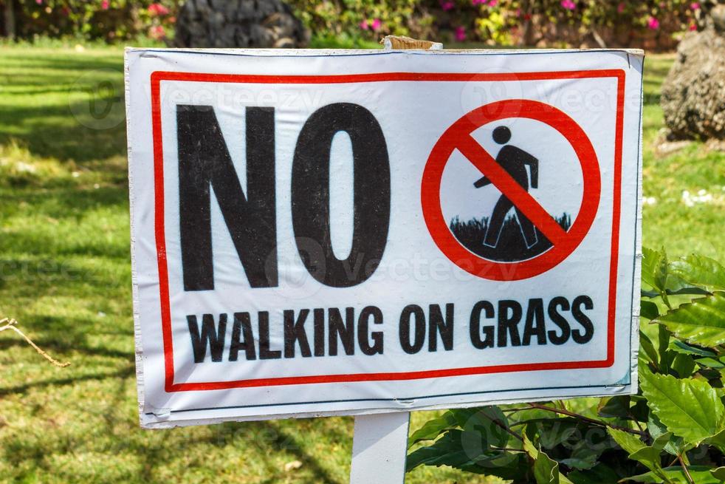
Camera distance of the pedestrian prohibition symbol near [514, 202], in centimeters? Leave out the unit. 127.5
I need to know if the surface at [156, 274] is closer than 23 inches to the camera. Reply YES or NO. NO
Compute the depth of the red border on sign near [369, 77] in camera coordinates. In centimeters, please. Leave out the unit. 124.8
